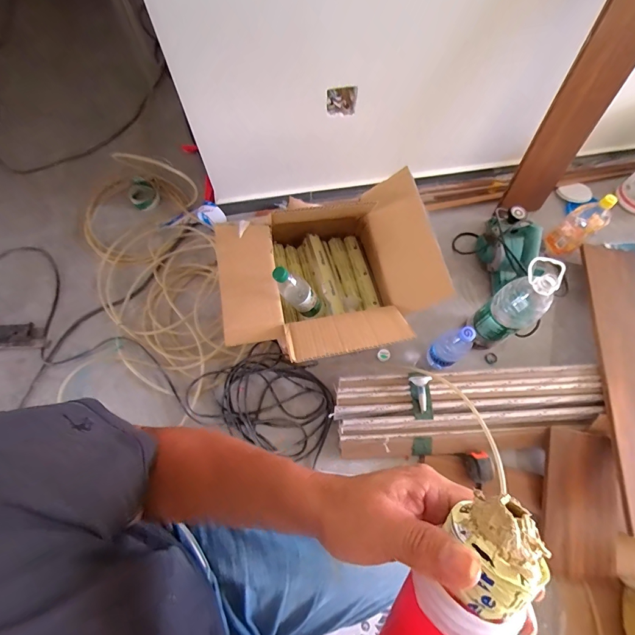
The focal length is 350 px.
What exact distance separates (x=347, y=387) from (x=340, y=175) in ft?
2.14

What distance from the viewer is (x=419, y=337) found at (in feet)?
3.18

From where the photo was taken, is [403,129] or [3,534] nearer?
[3,534]

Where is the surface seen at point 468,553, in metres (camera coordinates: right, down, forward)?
(0.075, 0.118, 0.174)

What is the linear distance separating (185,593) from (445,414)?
645 mm

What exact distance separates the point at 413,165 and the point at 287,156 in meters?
0.43

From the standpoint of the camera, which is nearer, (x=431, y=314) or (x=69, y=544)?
(x=69, y=544)

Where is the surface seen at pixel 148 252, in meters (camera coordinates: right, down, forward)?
(-0.546, -0.210, 1.123)

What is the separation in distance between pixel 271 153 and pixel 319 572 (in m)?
0.96

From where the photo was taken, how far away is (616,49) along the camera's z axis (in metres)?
0.76

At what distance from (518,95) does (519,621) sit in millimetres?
1251

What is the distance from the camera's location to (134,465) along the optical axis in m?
0.31

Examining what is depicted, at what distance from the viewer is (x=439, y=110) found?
102.1 centimetres

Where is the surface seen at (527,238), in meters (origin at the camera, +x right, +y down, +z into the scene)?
(0.569, -0.214, 0.942)

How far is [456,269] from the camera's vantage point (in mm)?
1181

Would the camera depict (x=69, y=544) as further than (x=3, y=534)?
Yes

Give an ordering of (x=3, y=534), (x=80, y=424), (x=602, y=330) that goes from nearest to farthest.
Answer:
1. (x=3, y=534)
2. (x=80, y=424)
3. (x=602, y=330)

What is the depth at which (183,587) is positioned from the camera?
0.34 meters

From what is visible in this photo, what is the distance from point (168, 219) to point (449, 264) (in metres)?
0.95

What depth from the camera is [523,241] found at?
0.98 meters

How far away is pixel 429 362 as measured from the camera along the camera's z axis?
0.96 metres

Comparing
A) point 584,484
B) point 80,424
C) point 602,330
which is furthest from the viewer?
point 602,330

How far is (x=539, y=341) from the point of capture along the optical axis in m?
1.04
